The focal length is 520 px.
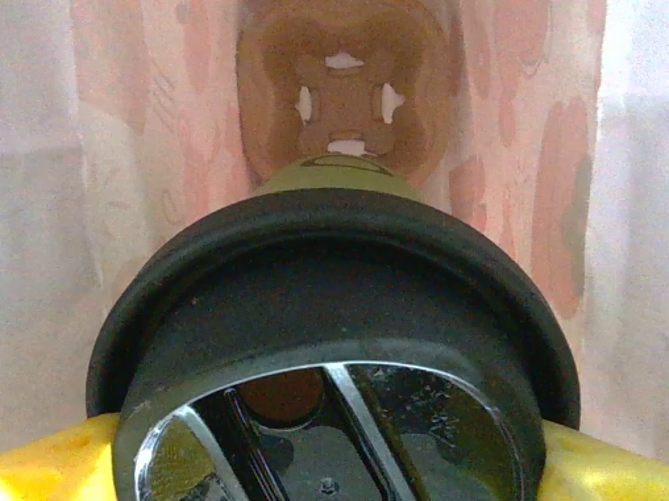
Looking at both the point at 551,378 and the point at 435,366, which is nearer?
the point at 435,366

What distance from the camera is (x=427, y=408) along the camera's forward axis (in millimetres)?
75

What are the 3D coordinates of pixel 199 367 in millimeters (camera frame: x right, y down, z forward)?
(-18, 16, 69)

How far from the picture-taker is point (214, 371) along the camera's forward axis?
0.222 ft

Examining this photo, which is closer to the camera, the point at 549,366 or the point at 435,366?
the point at 435,366

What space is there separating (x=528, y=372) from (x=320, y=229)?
47 mm

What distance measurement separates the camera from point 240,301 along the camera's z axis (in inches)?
3.04

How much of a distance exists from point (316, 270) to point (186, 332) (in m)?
0.02

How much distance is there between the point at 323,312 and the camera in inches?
2.80

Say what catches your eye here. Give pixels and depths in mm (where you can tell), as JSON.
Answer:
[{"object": "tray", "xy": [348, 100]}, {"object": "takeout coffee", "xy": [335, 343], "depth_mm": 66}]

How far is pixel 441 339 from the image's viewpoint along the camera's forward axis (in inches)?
2.78

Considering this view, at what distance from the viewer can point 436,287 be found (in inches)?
3.22

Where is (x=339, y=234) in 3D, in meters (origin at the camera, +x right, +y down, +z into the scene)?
(0.001, -0.002, 0.083)

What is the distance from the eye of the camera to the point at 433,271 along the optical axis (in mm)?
86

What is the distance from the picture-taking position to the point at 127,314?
8.6 cm

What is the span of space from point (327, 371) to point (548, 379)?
0.142 feet
